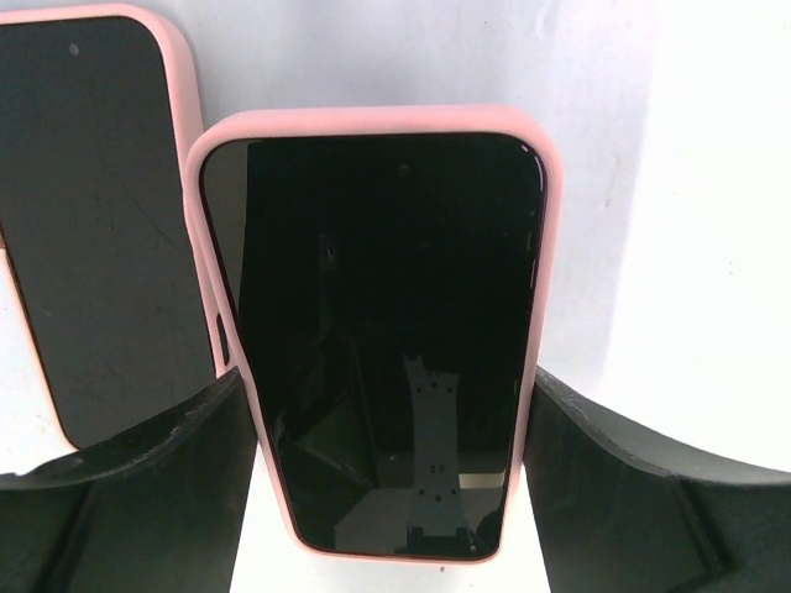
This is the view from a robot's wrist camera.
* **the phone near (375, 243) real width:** 7.3 cm
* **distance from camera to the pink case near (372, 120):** 9.1 cm
